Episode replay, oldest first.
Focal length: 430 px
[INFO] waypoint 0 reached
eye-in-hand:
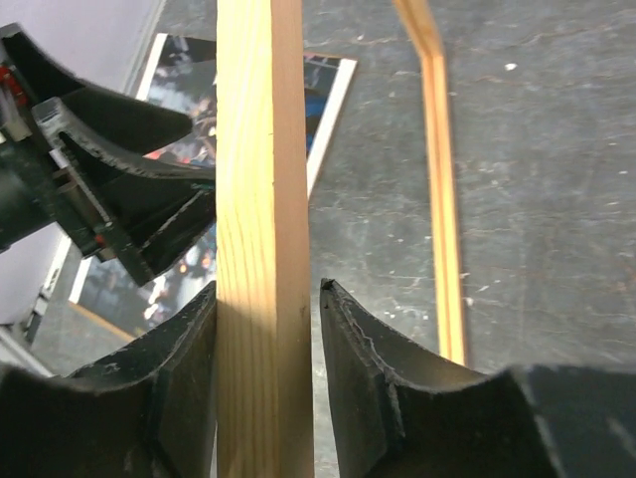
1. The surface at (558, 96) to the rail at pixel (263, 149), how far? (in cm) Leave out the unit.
38.1
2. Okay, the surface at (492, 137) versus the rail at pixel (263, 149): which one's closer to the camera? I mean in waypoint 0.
rail at pixel (263, 149)
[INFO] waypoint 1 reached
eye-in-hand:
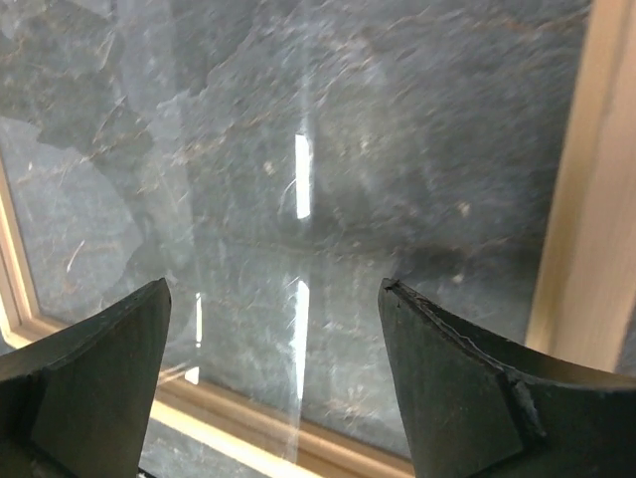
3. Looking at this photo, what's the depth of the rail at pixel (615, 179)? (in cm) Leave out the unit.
10.8
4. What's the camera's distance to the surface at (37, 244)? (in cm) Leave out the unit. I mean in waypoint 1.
26.4
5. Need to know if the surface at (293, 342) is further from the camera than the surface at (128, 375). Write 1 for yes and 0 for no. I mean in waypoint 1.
1
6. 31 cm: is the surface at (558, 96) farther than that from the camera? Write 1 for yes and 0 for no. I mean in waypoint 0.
1
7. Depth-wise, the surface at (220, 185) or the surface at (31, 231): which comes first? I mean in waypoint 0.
surface at (220, 185)
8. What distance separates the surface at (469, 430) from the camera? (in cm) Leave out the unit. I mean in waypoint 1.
8.3
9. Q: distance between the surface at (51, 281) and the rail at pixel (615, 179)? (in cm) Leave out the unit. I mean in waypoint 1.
29.9
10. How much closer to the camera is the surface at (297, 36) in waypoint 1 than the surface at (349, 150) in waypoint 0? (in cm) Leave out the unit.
32.2
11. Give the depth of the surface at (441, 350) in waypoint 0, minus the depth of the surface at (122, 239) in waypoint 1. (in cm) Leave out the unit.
18.3
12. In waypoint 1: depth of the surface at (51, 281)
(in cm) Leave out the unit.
27.0
